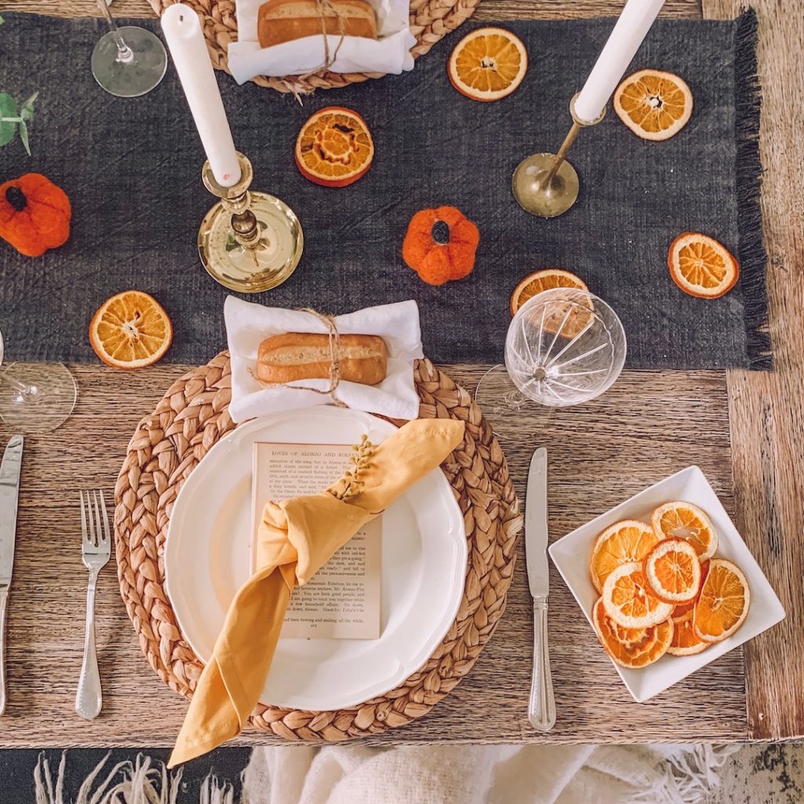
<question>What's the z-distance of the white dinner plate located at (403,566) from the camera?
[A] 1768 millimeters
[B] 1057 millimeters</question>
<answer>[B] 1057 millimeters</answer>
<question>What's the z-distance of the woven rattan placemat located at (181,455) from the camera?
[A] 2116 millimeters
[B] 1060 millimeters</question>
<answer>[B] 1060 millimeters</answer>
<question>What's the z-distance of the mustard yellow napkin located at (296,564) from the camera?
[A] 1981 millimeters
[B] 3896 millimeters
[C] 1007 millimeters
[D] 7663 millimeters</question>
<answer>[C] 1007 millimeters</answer>
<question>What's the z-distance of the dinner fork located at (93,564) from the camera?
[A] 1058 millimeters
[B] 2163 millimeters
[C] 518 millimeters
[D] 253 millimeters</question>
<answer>[A] 1058 millimeters</answer>
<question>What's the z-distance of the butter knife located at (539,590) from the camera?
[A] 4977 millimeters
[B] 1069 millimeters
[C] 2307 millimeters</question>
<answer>[B] 1069 millimeters</answer>
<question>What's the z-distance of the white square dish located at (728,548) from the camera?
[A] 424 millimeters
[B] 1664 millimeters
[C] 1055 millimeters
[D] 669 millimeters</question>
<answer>[C] 1055 millimeters</answer>
